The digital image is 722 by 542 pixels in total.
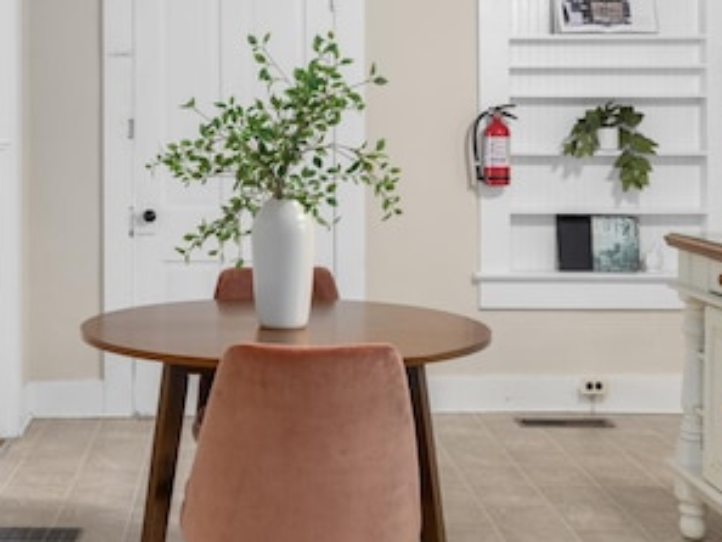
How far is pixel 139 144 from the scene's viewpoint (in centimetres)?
463

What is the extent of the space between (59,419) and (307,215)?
2.59m

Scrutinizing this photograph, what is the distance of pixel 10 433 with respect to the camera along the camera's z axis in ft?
14.3

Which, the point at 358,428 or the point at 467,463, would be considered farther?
the point at 467,463

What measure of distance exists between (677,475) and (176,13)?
2.74 metres

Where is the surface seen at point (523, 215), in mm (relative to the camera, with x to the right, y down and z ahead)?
(715, -249, 4806)

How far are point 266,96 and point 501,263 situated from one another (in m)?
1.26

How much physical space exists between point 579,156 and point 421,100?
0.72m

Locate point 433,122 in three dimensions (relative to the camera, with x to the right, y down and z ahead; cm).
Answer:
(32, -65, 471)

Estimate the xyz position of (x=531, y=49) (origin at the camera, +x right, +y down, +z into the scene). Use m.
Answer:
(0.75, -0.97, 4.74)

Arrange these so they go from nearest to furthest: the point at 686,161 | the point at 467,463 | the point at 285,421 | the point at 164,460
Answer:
the point at 285,421
the point at 164,460
the point at 467,463
the point at 686,161

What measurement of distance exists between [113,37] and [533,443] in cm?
242

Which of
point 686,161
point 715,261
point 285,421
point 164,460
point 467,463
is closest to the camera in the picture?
point 285,421

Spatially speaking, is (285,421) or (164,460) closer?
(285,421)

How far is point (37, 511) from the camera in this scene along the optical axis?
3.48 metres

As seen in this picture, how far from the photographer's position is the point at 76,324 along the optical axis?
467 centimetres

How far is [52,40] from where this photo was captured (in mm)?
4551

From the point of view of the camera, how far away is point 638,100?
4774 mm

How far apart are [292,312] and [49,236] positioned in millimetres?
2452

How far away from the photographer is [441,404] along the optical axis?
4828mm

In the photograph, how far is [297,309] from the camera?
2.52 m

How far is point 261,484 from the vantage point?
1.95 m

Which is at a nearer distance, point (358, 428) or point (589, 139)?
point (358, 428)
